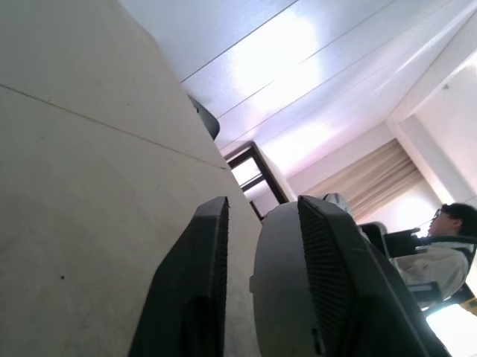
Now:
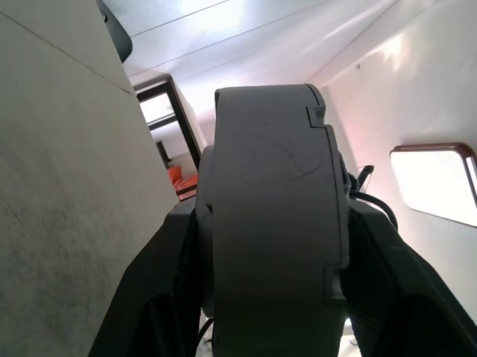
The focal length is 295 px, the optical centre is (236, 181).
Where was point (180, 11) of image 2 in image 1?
[254, 88]
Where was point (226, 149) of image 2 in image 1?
moved
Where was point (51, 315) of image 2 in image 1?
out of view
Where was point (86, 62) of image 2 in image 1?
[191, 153]
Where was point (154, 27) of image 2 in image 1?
[234, 106]
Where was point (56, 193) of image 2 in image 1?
hidden
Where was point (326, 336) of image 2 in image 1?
on the gripper
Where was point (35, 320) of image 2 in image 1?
out of view
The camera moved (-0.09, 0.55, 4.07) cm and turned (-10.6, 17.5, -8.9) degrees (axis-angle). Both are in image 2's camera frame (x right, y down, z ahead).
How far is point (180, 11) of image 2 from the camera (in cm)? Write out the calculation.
Same point in image 1: (254, 88)
Lens distortion: small
With the camera's turn undone = (254, 88) rotated by (10.6, -17.5, 8.9) degrees = (181, 18)
Parallax in y = 18 - 11 = 7 px, too small to triangulate
Estimated depth: about 101.1 cm
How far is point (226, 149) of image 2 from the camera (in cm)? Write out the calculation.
Same point in image 1: it moved, so can't triangulate
Estimated depth: about 7.7 cm
